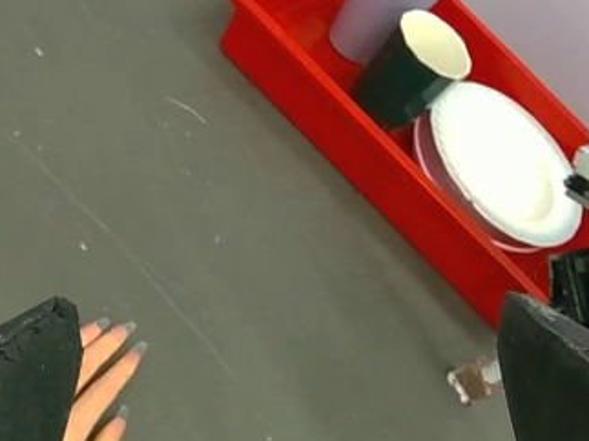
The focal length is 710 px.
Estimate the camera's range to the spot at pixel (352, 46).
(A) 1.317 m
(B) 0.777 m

(B)

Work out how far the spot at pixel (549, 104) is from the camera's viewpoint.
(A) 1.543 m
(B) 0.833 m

(B)

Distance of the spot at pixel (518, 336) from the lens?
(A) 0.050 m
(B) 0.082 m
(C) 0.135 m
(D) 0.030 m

(C)

